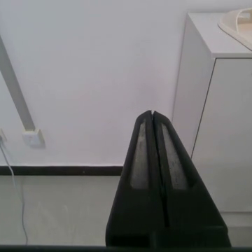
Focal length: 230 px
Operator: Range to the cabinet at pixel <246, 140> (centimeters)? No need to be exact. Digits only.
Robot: 56
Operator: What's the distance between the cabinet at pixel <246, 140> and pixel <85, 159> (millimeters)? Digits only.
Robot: 655
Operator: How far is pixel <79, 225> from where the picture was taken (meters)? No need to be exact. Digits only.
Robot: 0.90
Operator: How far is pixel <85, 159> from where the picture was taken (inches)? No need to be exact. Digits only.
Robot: 39
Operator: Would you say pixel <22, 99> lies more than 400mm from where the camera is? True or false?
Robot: True.
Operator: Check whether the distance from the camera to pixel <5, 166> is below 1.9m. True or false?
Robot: True.
